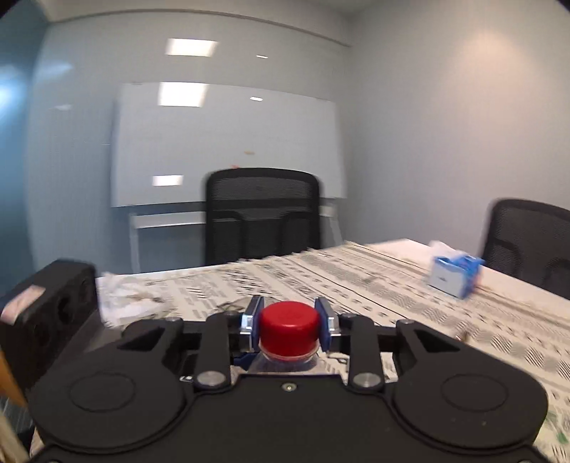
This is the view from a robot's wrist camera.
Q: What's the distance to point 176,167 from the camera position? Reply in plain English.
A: From where the picture was taken, point 176,167 is about 1.67 metres away.
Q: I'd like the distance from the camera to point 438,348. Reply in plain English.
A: The estimated depth of point 438,348 from the camera is 0.07 metres.
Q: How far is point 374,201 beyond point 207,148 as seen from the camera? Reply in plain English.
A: The front-to-back separation from point 207,148 back to point 374,201 is 0.39 metres.
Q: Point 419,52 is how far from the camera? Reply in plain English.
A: The z-distance from the camera to point 419,52 is 1.53 metres.
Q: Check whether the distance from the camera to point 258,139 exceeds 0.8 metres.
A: Yes
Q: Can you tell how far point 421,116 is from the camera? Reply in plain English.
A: Point 421,116 sits 1.66 metres from the camera.
